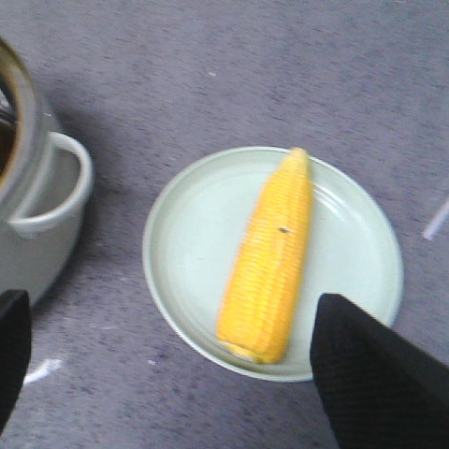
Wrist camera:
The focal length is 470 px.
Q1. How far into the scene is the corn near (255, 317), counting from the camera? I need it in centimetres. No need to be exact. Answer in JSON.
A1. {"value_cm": 32}

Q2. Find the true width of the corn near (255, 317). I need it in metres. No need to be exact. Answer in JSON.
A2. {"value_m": 0.05}

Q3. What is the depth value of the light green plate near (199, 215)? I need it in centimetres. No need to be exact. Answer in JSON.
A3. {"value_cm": 40}

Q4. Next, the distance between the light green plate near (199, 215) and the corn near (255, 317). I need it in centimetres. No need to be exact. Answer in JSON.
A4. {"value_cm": 11}

